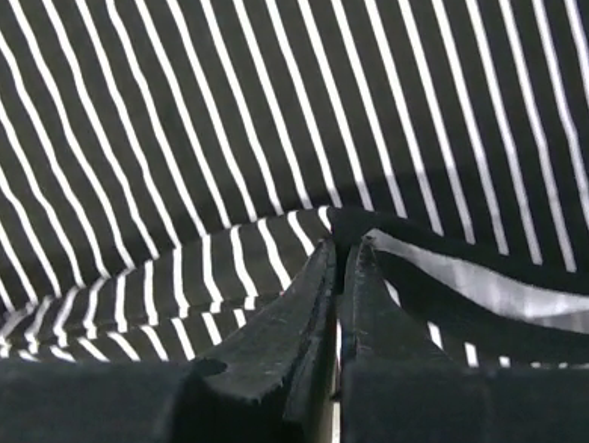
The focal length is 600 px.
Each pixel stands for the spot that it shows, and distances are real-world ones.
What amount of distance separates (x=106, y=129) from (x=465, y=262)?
12.4cm

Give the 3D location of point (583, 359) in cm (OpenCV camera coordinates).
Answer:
(9.4, 4.5, 18.6)

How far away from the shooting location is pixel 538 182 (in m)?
0.18

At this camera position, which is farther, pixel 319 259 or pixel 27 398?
pixel 319 259

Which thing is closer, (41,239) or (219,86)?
(219,86)

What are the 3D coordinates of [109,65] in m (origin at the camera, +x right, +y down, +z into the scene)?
(-0.058, -0.049, 0.192)

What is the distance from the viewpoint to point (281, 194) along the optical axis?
0.644 feet

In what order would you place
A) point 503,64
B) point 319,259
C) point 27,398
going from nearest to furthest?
point 27,398, point 319,259, point 503,64

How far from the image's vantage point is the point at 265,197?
19.8cm

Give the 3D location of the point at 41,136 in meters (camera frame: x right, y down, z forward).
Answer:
(-0.082, -0.028, 0.203)

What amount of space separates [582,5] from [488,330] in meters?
0.11

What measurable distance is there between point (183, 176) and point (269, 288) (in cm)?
4.6

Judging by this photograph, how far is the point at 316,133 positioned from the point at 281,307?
96 mm

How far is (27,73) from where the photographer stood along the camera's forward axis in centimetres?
19.7

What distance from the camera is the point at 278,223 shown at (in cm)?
19.6

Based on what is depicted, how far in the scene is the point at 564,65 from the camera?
0.17 metres

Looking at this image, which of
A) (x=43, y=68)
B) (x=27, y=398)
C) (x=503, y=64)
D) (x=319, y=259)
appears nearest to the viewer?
(x=27, y=398)

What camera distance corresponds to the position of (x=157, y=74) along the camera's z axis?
0.19 metres

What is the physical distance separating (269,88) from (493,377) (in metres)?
0.16

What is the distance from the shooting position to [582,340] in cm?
18.8

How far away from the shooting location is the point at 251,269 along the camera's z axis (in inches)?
7.65

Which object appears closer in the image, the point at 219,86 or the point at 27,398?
the point at 27,398

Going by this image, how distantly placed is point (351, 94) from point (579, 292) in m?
0.10
